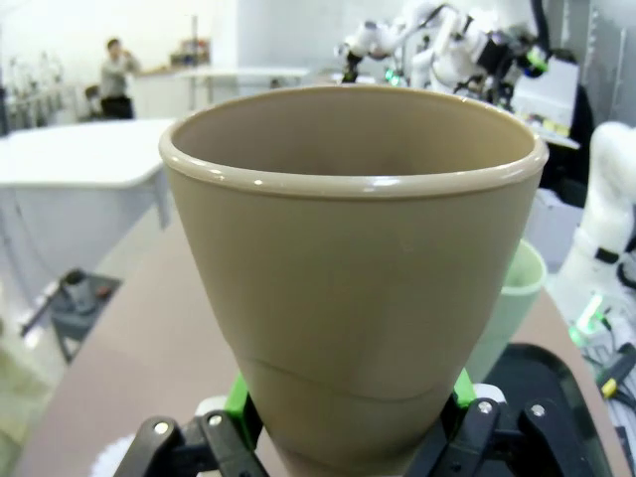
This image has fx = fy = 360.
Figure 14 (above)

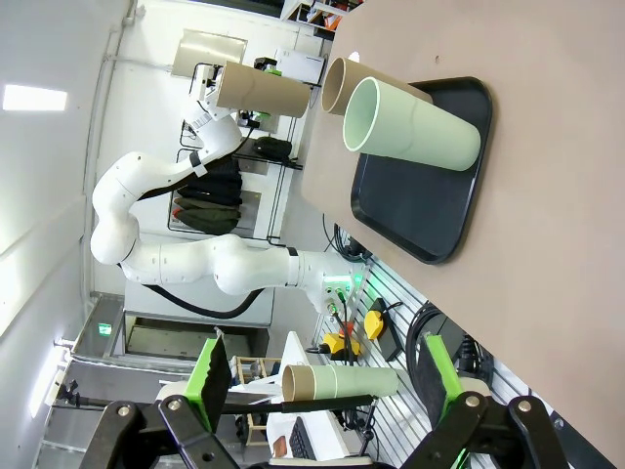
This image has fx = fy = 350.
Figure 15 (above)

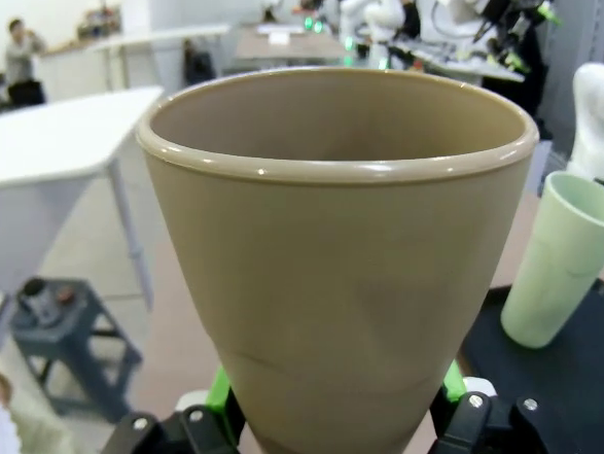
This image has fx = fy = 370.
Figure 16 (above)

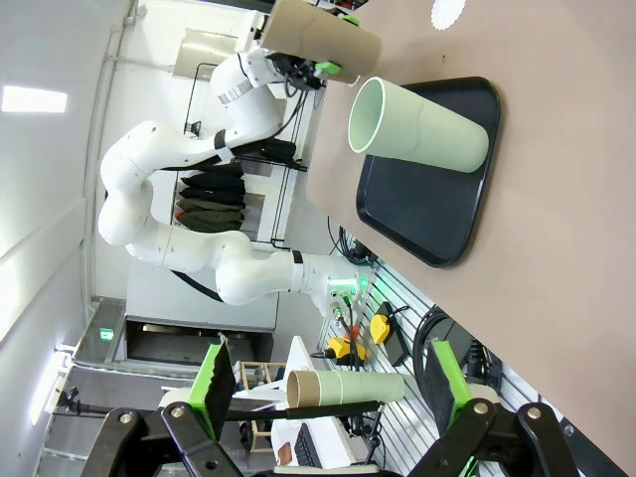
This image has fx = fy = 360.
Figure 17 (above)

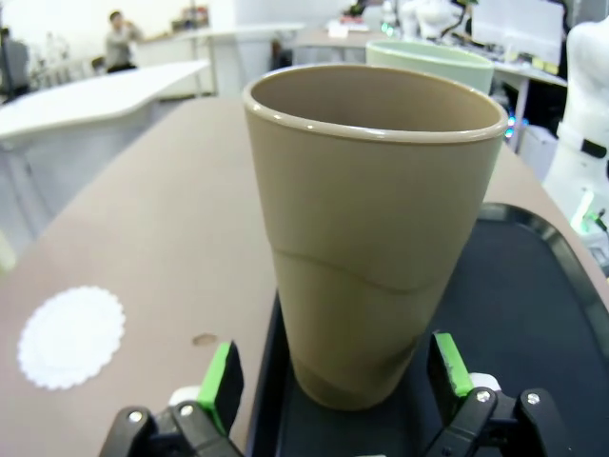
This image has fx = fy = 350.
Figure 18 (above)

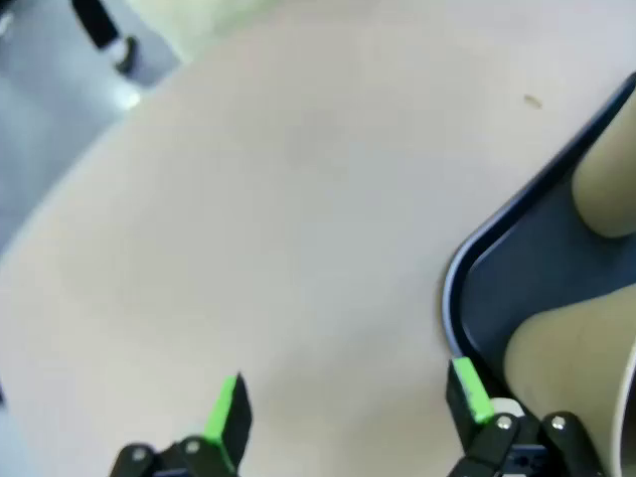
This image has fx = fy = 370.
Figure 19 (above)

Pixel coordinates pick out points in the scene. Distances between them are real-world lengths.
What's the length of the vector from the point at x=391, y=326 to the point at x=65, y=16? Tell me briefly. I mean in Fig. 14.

Best guess: 544.3 cm.

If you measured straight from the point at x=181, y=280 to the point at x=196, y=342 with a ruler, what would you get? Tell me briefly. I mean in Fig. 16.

~8.8 cm

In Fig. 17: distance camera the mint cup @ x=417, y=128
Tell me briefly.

The depth is 36.2 cm.

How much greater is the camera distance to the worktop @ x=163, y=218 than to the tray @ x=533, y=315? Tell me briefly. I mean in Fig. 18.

About 11.0 cm further away.

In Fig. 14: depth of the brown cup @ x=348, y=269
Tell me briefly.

5.3 cm or so.

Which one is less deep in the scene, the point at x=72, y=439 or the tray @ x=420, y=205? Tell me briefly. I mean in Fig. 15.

The nearer one is the tray @ x=420, y=205.

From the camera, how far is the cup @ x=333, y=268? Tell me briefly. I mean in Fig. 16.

Depth: 5.3 cm.

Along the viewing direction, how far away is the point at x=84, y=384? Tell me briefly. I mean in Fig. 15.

I'd say 312.7 cm.

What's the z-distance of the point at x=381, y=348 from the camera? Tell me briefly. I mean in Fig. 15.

Looks like 80.4 cm.

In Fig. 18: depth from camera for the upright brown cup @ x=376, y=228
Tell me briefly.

It's roughly 8.8 cm from the lens.

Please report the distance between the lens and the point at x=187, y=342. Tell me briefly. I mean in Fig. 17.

505.8 cm.

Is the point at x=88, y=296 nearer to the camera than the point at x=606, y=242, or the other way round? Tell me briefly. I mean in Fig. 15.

The point at x=606, y=242 is nearer.

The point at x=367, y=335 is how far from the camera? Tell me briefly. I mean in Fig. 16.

The depth is 6.2 cm.

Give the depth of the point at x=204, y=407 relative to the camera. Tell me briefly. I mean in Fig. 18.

9.0 cm or so.

